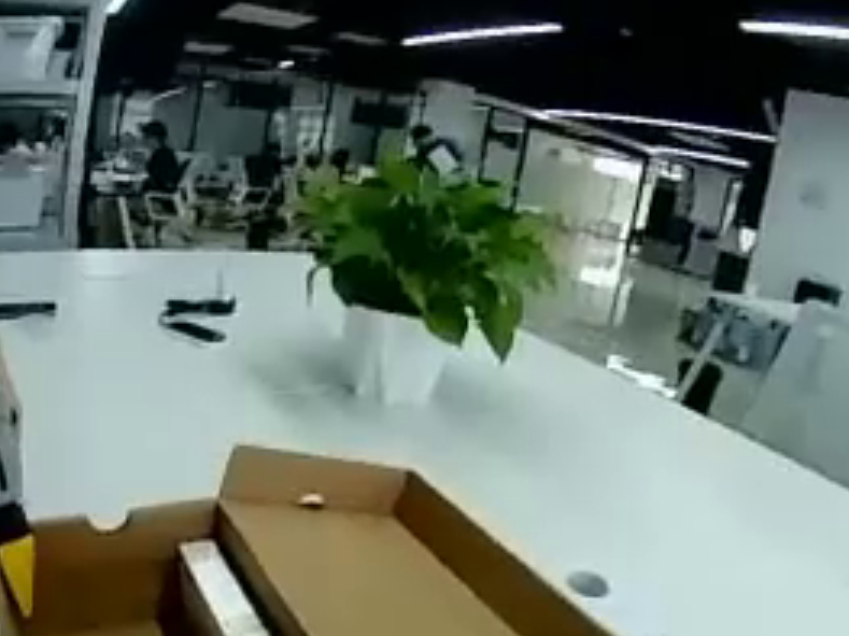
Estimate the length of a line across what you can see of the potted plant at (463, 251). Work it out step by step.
Actual size: about 27.6 cm
Opposite edges: (346, 304), (541, 216)
Apparent size = sqrt((541 - 346)^2 + (304 - 216)^2) = 214 px
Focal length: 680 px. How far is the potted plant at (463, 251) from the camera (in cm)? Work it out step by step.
Depth = focal length * actual size / apparent size = 680 * 27.6 / 214 = 87.7 cm
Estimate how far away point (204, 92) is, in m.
5.141
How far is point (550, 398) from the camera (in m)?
1.075
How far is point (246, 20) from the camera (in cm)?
493.3
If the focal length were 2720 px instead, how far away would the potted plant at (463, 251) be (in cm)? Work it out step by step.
Depth = focal length * actual size / apparent size = 2720 * 27.6 / 214 = 350.8 cm
